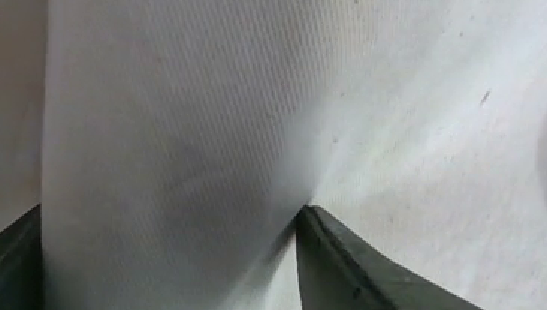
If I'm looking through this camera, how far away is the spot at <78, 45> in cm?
~11.6 centimetres
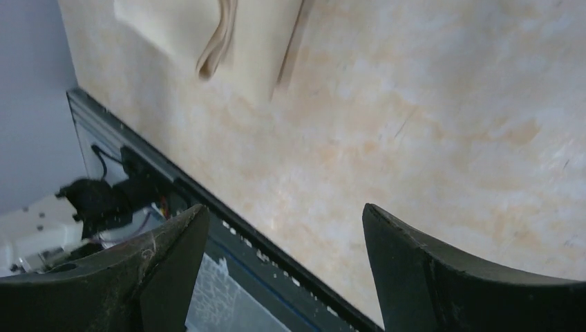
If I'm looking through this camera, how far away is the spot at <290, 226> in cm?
~38.6 centimetres
